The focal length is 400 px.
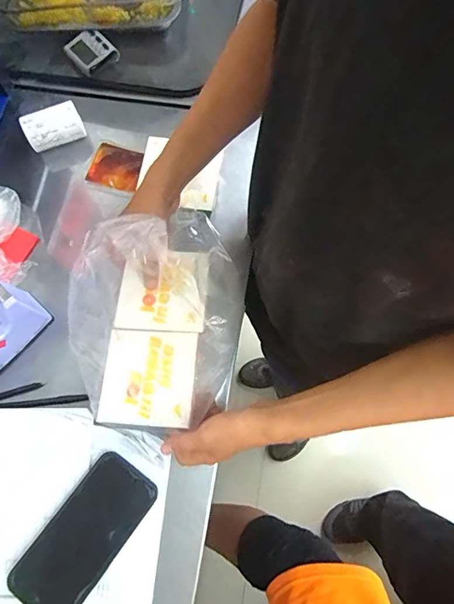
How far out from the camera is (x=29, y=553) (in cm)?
42.3

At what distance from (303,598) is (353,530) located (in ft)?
2.190

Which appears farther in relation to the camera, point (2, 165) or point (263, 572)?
point (2, 165)

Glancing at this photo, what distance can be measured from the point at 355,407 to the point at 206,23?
2.333 feet

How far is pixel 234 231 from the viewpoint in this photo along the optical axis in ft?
1.901

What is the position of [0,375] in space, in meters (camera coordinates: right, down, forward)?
(-0.296, 0.096, 0.519)

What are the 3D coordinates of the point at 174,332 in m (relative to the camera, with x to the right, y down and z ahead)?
(-0.062, 0.036, 0.467)

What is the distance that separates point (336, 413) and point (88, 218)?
2.643ft

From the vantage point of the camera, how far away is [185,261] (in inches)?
19.78

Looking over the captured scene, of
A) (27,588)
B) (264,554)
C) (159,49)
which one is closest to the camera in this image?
(27,588)

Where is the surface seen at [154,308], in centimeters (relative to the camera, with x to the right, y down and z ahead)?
(-8.8, 0.7, 48.0)

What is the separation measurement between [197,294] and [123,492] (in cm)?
24.0

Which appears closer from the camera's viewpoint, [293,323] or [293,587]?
[293,323]

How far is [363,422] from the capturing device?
361 millimetres

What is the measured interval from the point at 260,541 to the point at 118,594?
257 millimetres

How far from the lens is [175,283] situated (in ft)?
1.617

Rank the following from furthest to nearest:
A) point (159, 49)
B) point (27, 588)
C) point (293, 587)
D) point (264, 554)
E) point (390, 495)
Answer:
point (390, 495)
point (159, 49)
point (264, 554)
point (293, 587)
point (27, 588)

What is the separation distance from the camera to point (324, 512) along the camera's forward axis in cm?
119.3

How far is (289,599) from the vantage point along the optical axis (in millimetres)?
521

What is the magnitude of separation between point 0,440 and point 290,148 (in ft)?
1.502

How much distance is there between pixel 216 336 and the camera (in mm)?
514

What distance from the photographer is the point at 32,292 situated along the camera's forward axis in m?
0.543
